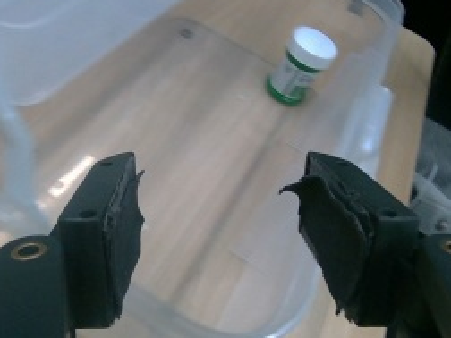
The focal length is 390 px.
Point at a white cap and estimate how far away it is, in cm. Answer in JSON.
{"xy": [312, 49], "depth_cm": 31.2}
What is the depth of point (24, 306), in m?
0.060
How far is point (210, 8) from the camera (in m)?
0.413
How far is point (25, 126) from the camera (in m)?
0.267
